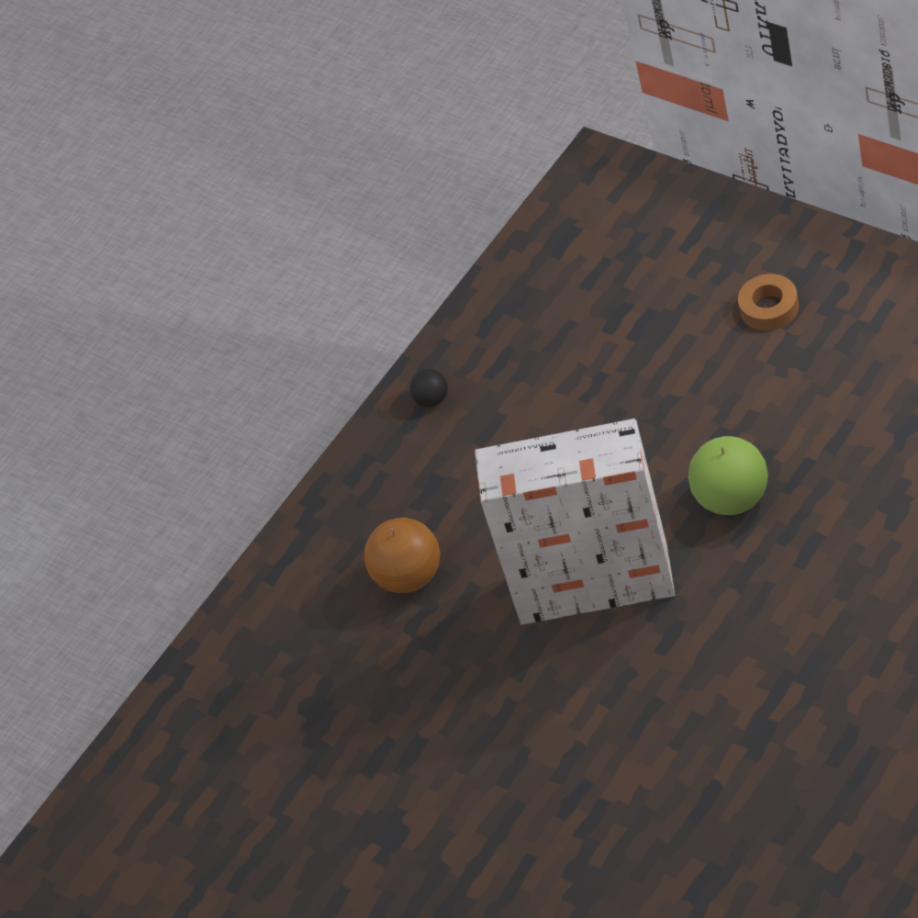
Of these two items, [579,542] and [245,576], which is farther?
[245,576]

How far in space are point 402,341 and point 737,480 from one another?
49.58 inches

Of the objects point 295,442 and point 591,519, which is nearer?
point 591,519

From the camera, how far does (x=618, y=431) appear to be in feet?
8.69

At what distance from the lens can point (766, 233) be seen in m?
3.04

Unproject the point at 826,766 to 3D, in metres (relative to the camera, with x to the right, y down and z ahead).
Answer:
(0.340, 0.284, 2.623)

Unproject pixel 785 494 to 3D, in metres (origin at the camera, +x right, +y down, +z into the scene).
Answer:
(0.324, 0.035, 2.822)

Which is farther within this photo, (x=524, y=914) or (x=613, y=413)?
(x=613, y=413)

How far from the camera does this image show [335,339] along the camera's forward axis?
13.096ft

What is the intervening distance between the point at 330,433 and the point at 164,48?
2.849 feet

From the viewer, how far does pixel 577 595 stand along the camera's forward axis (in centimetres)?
275.9

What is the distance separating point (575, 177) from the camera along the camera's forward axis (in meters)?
3.15

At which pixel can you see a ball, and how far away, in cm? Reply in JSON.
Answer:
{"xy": [429, 387], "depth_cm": 295.5}

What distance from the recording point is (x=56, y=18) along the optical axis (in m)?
4.53

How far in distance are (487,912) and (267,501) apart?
1317mm

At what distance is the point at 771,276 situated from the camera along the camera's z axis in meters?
2.98

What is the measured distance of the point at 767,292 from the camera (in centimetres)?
297.8

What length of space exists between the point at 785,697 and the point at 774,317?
45.5 cm
